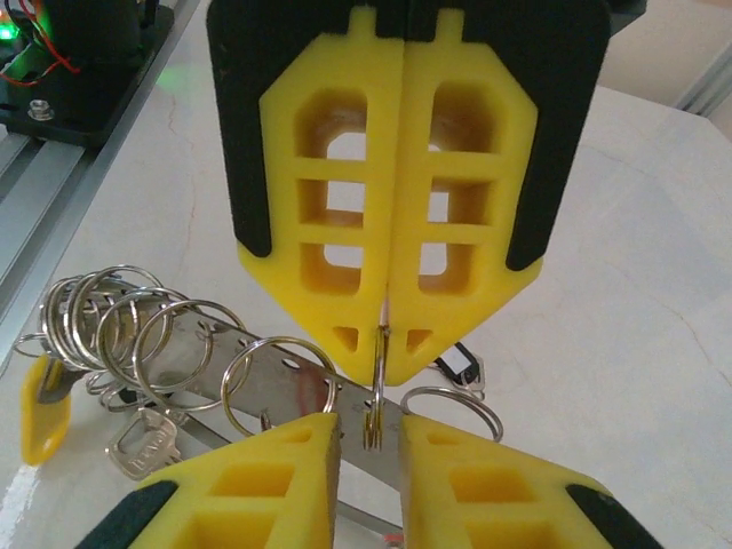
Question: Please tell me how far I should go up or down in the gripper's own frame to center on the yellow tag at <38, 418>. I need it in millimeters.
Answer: down 46

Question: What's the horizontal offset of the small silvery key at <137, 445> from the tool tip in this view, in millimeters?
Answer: left 92

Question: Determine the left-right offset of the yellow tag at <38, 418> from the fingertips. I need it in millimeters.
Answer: left 119

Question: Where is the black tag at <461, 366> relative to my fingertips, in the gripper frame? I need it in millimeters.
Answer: right 51 / down 85 / forward 131

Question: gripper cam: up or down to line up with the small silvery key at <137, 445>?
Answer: down

